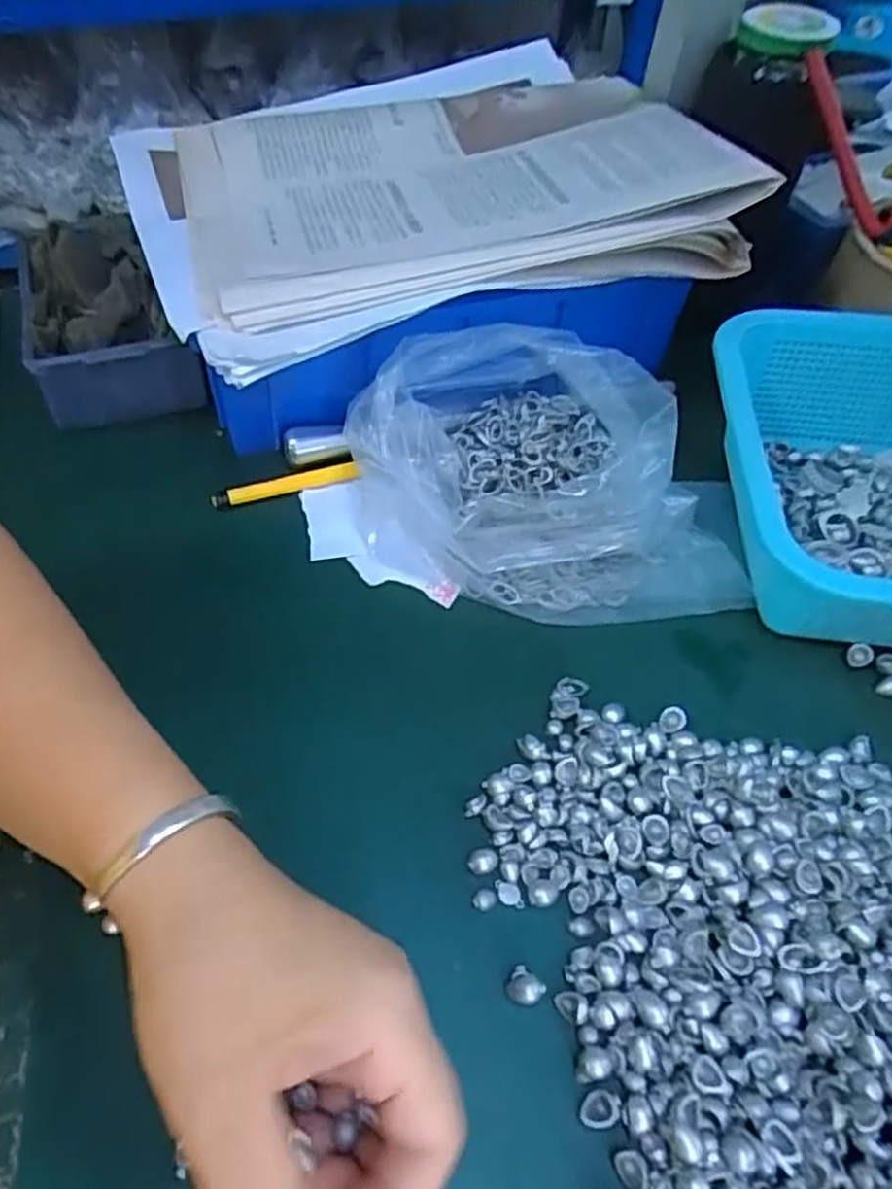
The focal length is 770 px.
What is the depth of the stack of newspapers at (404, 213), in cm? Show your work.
Edge pixels: (165, 311), (783, 175)
Physical size ≈ 35.5 cm
Apparent size = √((783 − 165)² + (311 − 175)²) = 633 px
Distance from the camera = focal length × physical size ÷ apparent size = 770 × 35.5 ÷ 633 = 43.2 cm
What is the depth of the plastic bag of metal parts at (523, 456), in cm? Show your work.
Edge pixels: (349, 410), (749, 605)
Physical size ≈ 22.5 cm
Apparent size = √((749 − 349)² + (605 − 410)²) = 445 px
Distance from the camera = focal length × physical size ÷ apparent size = 770 × 22.5 ÷ 445 = 38.9 cm
